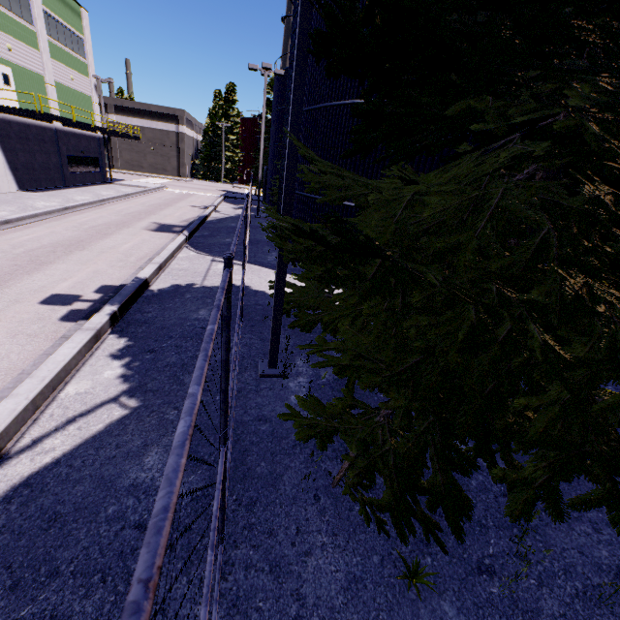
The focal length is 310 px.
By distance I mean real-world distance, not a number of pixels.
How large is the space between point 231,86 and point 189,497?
6832 centimetres

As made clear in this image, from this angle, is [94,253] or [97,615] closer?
[97,615]

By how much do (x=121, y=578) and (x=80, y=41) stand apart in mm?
42968

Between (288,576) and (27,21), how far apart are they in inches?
1420

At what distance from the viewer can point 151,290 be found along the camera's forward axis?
32.9 feet

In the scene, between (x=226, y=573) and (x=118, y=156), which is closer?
(x=226, y=573)

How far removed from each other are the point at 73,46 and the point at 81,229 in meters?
25.7

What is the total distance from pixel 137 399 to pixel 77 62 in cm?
3808

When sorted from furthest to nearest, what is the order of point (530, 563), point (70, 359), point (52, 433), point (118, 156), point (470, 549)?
point (118, 156) > point (70, 359) > point (52, 433) > point (470, 549) > point (530, 563)

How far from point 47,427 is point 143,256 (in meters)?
9.11

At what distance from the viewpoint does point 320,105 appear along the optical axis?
11.3 m

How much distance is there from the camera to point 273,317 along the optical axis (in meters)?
5.75

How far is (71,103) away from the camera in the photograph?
91.4 ft

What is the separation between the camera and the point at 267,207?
4.51m

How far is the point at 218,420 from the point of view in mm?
4898

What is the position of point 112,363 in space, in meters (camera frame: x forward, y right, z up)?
(6.36, -4.04, -1.10)

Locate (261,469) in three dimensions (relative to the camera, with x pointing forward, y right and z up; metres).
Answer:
(4.21, -0.66, -2.16)

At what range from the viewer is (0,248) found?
1118cm

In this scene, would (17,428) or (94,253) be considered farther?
(94,253)

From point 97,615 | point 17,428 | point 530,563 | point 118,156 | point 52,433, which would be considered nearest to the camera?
point 97,615

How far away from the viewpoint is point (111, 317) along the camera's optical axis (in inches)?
286

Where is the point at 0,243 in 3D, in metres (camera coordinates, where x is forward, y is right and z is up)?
(11.66, -11.65, 2.50)

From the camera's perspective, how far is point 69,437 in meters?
4.64
